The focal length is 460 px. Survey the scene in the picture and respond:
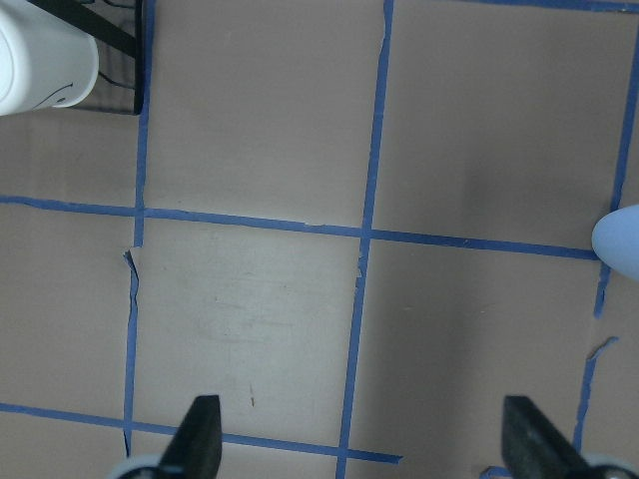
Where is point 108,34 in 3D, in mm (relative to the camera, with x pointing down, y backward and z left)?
(-182, -410, 192)

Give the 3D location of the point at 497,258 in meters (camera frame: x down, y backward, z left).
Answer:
(0.021, -0.467, -0.176)

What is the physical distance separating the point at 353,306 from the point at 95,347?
28.9 centimetres

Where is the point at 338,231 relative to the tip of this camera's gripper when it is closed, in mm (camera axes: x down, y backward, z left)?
(-66, -316, -4)

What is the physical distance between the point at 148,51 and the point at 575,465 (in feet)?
1.64

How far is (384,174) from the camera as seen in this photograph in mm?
467

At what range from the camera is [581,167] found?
1.485 ft

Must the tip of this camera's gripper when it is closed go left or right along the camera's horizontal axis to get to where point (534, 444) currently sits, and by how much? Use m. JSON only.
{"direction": "right", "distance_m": 0.044}

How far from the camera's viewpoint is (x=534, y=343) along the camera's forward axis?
0.47 metres

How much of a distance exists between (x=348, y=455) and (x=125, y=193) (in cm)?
37.0

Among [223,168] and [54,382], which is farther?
[54,382]

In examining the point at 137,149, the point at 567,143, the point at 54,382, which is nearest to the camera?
the point at 567,143

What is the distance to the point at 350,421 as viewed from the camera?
49.6 cm

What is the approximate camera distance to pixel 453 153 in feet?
1.51

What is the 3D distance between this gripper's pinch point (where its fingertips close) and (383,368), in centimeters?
34.1

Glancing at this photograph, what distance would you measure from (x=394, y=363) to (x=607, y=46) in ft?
1.23

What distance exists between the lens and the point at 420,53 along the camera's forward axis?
453 mm

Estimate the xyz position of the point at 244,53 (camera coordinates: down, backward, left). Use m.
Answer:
(-0.187, -0.465, 0.080)

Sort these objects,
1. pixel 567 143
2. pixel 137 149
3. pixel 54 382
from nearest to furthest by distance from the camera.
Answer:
pixel 567 143, pixel 137 149, pixel 54 382

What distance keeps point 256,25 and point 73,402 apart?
45.6 cm

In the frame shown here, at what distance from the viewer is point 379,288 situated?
1.573ft

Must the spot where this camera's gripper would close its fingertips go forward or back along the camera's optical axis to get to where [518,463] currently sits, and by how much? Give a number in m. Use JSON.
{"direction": "back", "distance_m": 0.027}

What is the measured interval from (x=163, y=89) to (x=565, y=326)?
478 mm

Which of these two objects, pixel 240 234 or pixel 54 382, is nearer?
pixel 240 234

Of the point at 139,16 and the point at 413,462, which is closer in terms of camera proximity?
the point at 139,16

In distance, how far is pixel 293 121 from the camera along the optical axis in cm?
46.8

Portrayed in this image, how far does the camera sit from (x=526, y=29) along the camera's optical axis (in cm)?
44.3
